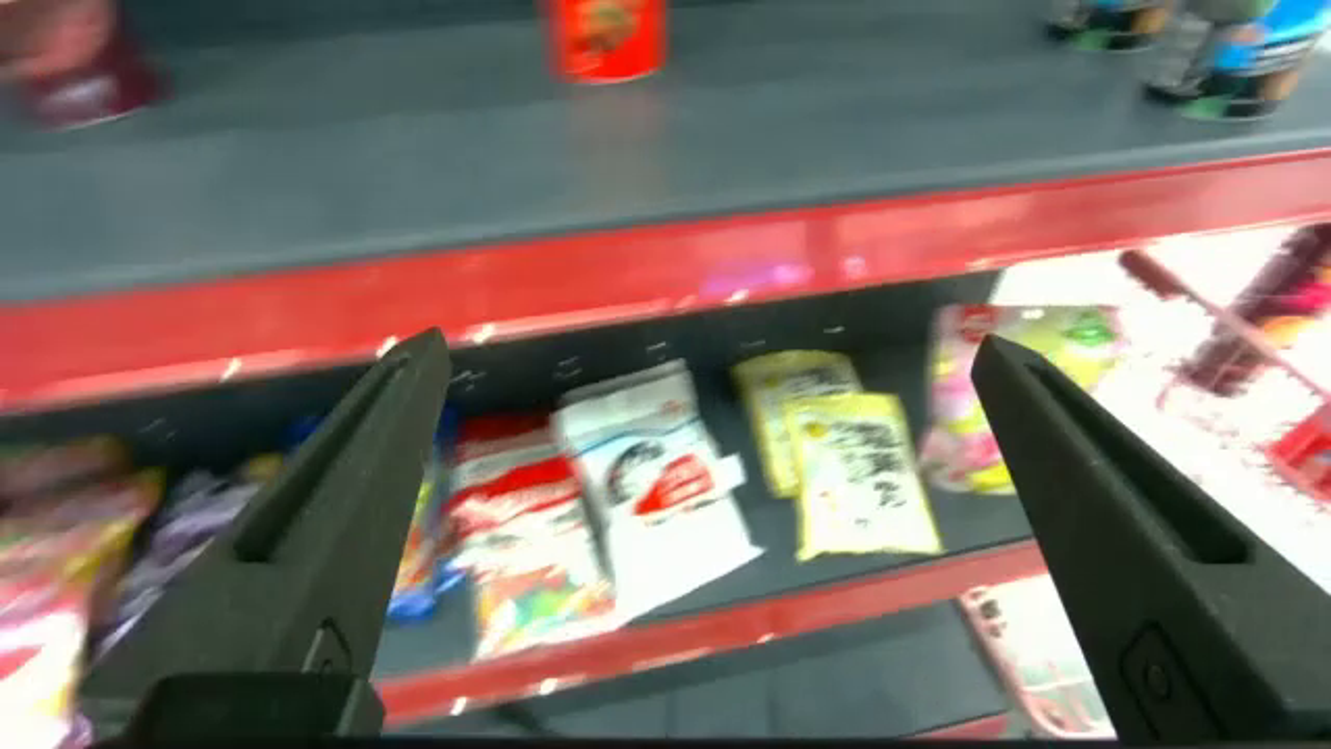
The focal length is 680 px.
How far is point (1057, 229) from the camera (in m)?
0.340
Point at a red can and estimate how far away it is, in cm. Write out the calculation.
Location: (606, 34)
Opposite edges: (552, 41), (666, 41)
Size in pixels = 666 - 552 = 114 px
Actual size ≈ 7.1 cm
Depth = focal length · actual size / size in pixels = 680 · 7.1 / 114 = 42.4 cm
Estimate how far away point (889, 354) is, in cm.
82.9
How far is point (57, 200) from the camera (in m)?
0.330
